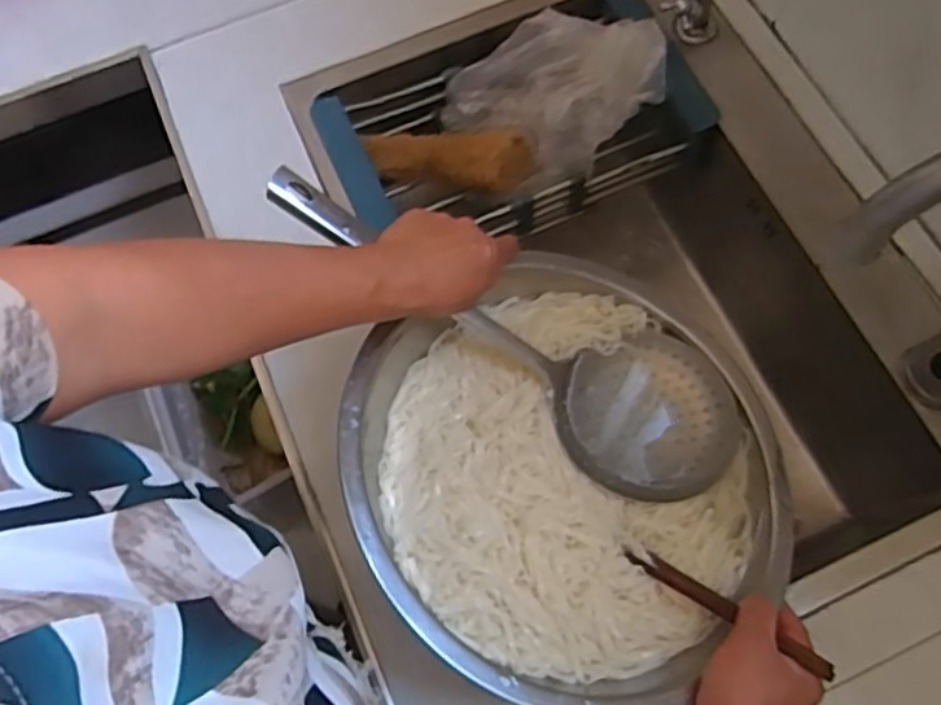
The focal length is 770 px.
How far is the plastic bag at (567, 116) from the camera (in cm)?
76.0
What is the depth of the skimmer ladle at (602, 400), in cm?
59.3
